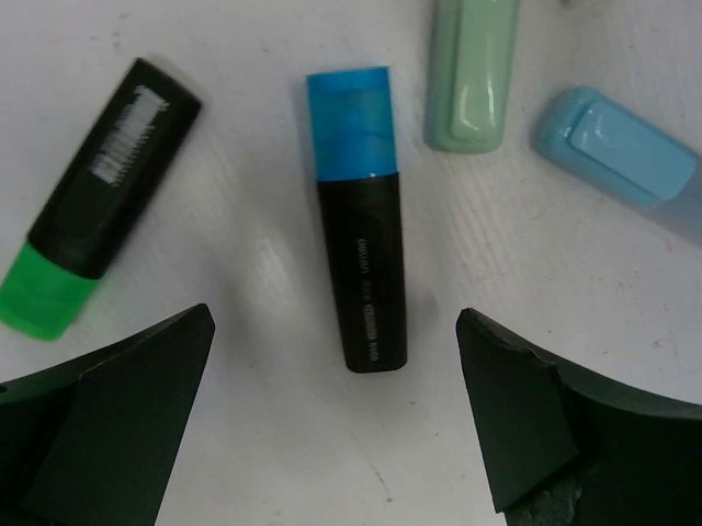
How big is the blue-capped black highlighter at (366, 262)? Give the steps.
Physical size ≈ 10.3 cm
Edge pixels: (347, 71), (377, 371)
Size in the image = sqrt((377 - 347)^2 + (371 - 71)^2) = 301 px
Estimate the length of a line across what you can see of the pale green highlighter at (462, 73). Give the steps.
Physical size ≈ 2.3 cm
Edge pixels: (432, 70), (509, 78)
Size in the image = sqrt((509 - 432)^2 + (78 - 70)^2) = 77 px
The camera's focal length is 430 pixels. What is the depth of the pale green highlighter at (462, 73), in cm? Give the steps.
Depth = focal length * physical size / size in the image = 430 * 2.3 / 77 = 12.8 cm
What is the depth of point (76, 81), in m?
0.141
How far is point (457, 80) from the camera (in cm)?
12.5
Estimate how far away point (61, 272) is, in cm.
14.5
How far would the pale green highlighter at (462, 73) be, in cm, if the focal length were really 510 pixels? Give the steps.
Depth = focal length * physical size / size in the image = 510 * 2.3 / 77 = 15.2 cm
